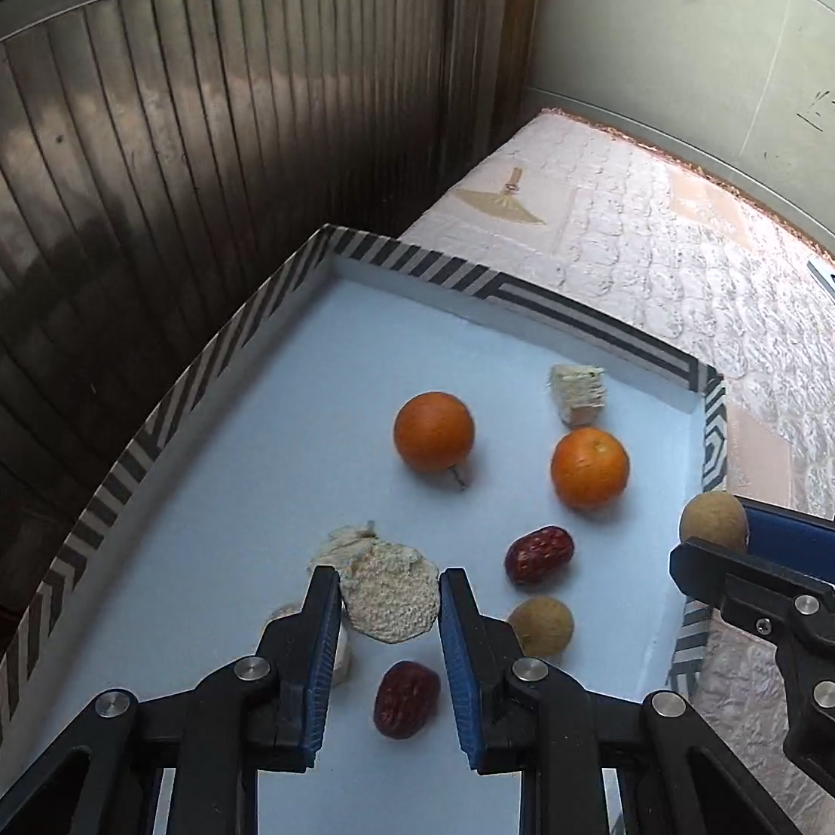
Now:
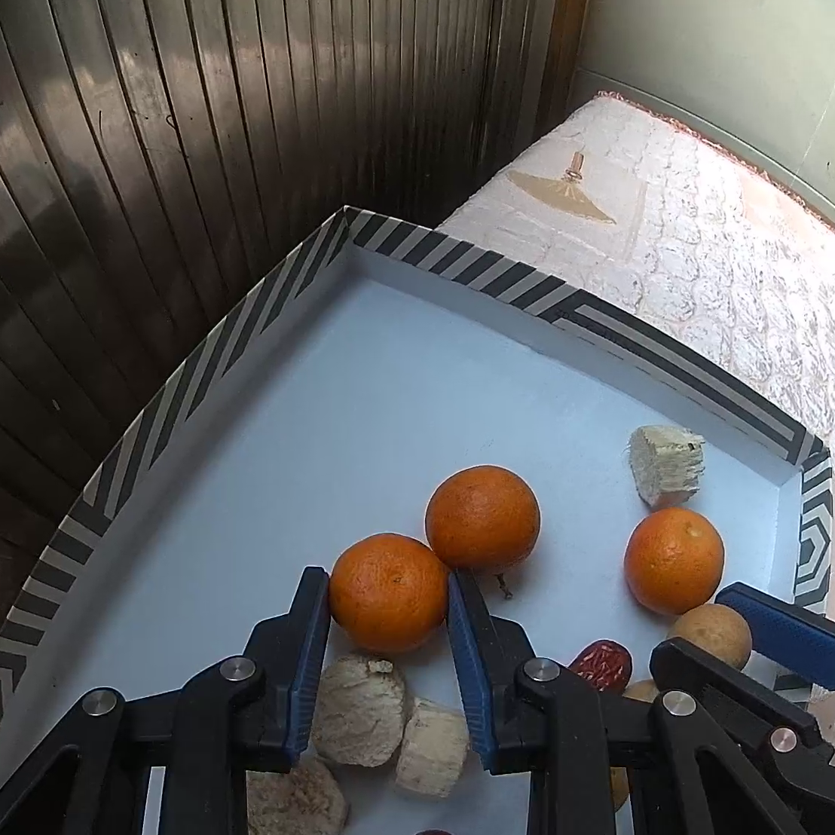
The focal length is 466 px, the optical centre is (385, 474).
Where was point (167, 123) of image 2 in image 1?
[181, 160]
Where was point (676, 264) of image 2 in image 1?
[597, 253]
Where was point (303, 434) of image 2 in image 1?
[302, 388]
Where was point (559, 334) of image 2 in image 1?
[490, 307]
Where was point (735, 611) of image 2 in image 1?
moved
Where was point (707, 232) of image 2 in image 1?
[630, 225]
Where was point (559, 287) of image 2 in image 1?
[486, 272]
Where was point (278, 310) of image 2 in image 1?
[280, 300]
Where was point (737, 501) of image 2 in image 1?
[647, 424]
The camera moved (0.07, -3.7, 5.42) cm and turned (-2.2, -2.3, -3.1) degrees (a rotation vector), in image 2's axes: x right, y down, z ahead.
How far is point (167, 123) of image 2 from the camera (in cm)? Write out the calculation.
In image 1: (181, 160)
Lens distortion: too large to triangulate
Depth by eye ≈ 15.6 cm
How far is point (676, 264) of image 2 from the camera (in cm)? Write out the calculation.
In image 1: (597, 253)
Lens distortion: too large to triangulate
Depth by eye ≈ 21.5 cm
